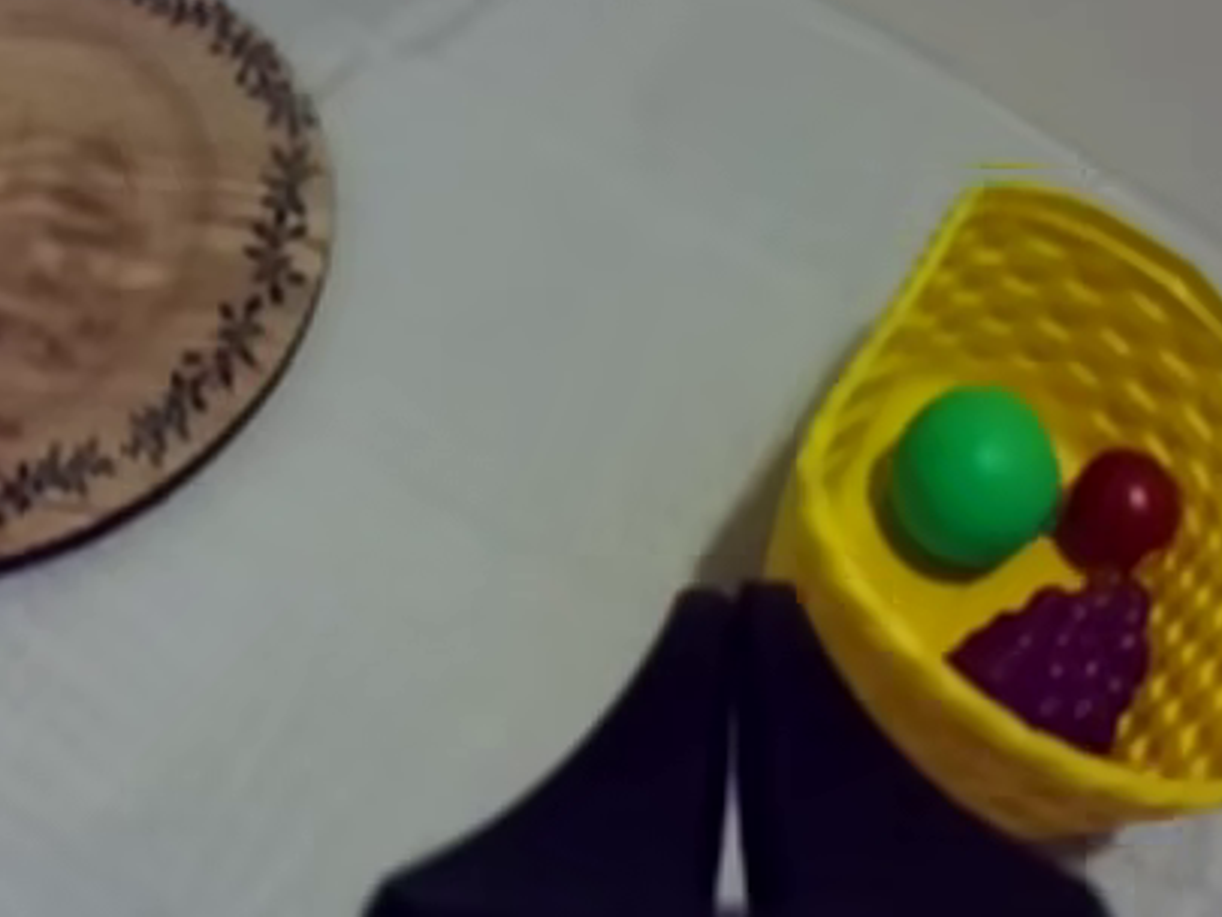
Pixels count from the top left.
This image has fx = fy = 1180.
Query: Would you say the green fruit located at <973, 478> is wider than 100 millimetres?
Result: no
Query: I'm wondering how far the small red fruit located at <1120, 508> is from the green fruit located at <973, 478>. In millimetres, please.
Result: 72
